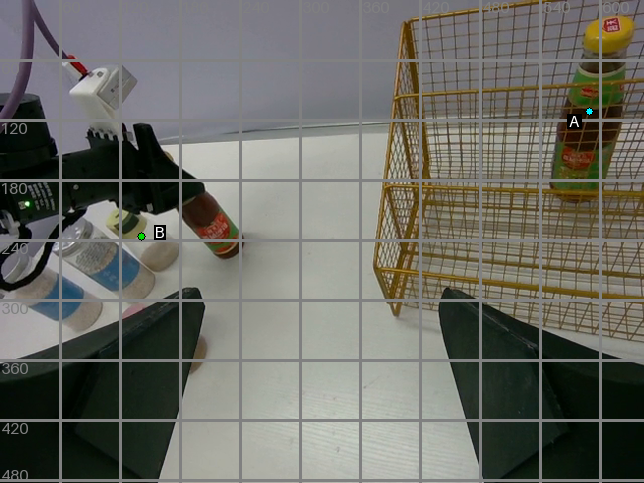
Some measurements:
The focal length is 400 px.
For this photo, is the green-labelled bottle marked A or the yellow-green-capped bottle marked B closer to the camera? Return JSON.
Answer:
{"answer": "green-labelled bottle"}
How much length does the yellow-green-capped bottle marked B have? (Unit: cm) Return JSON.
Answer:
{"answer_cm": 11.6}
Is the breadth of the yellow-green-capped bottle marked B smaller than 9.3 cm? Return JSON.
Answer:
{"answer": true}
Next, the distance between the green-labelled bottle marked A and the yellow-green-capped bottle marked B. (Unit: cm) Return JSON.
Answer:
{"answer_cm": 56.6}
